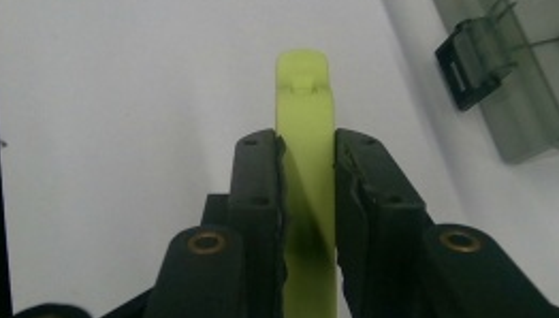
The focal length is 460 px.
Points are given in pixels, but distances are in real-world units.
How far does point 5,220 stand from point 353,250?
0.141 m

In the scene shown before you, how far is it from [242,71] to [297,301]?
0.117 meters

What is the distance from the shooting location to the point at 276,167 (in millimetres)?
84

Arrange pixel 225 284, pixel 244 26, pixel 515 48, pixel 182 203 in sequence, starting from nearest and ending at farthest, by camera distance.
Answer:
1. pixel 225 284
2. pixel 515 48
3. pixel 182 203
4. pixel 244 26

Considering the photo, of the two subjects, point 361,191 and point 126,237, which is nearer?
point 361,191

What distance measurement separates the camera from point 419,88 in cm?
18.8

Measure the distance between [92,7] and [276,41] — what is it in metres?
0.079

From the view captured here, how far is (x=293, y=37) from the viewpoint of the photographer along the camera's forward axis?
0.191 m

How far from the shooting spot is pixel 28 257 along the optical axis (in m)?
0.163

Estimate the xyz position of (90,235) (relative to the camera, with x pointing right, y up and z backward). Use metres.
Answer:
(-0.069, -0.028, -0.166)

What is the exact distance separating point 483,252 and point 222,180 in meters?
0.118

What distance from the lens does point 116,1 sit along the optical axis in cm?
19.2

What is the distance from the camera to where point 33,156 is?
0.565ft

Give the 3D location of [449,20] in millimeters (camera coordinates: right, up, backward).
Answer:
(69, 57, -189)

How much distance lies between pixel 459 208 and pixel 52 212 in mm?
151

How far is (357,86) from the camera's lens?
0.612ft

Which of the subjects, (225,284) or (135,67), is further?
(135,67)

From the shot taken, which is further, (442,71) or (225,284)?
(442,71)

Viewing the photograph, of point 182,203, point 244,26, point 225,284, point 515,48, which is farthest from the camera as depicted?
point 244,26

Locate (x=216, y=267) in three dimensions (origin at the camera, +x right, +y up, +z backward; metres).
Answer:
(-0.009, -0.015, -0.064)

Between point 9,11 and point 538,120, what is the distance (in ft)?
0.679

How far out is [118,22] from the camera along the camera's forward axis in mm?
189

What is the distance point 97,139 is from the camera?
0.175 m
